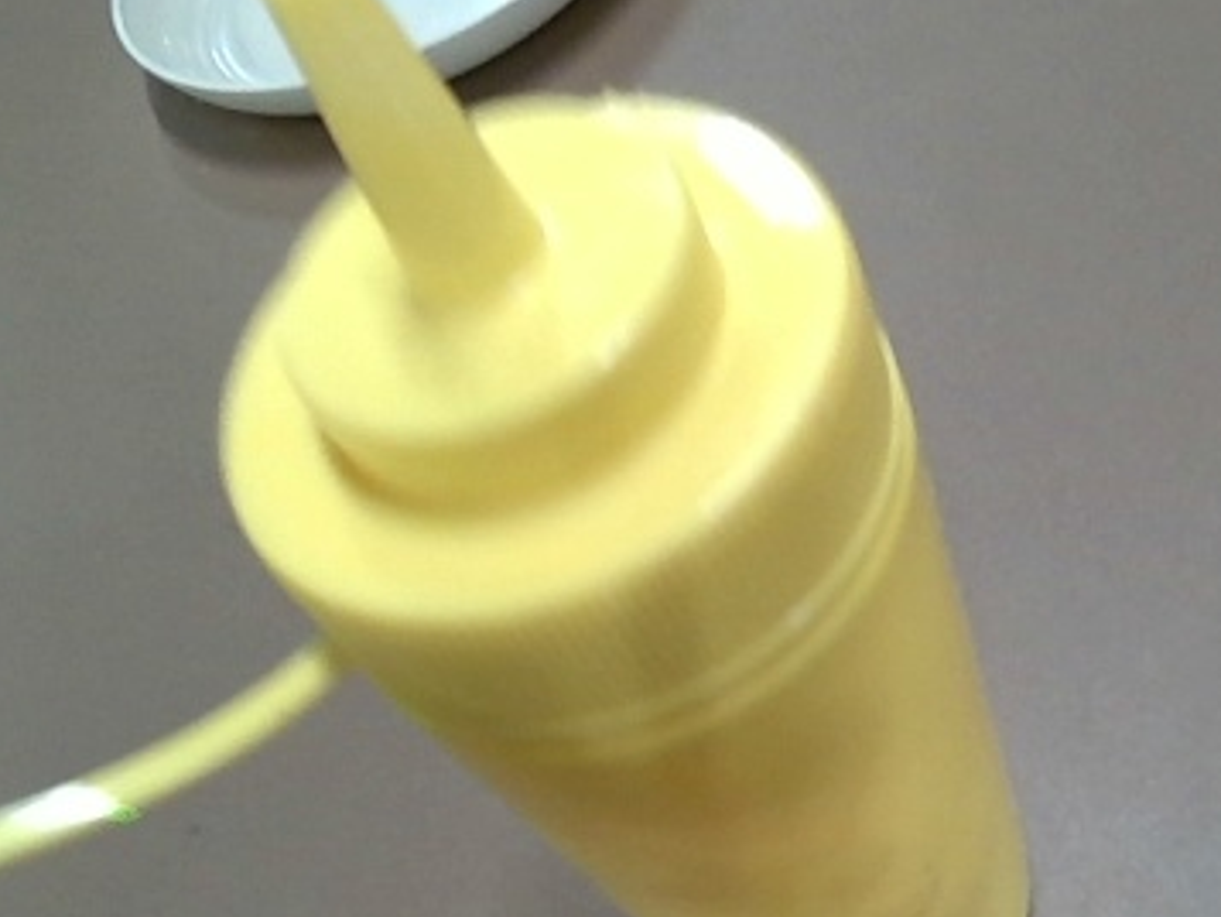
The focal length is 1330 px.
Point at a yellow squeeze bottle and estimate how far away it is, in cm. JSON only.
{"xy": [569, 432], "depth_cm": 10.2}
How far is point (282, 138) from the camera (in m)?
0.427
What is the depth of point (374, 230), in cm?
11.4
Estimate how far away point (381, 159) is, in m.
0.099
